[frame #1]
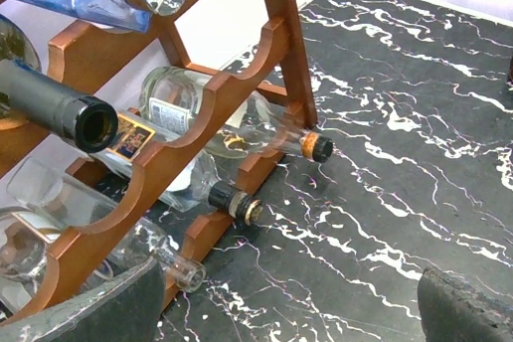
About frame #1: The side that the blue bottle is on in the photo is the left.
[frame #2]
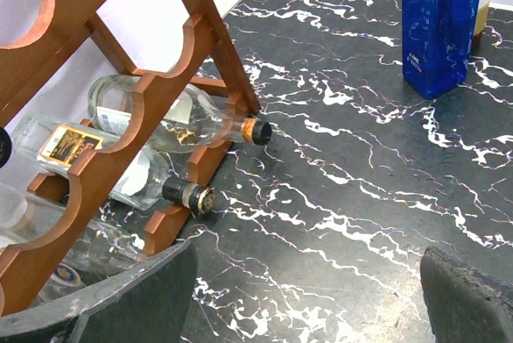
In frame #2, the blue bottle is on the right.
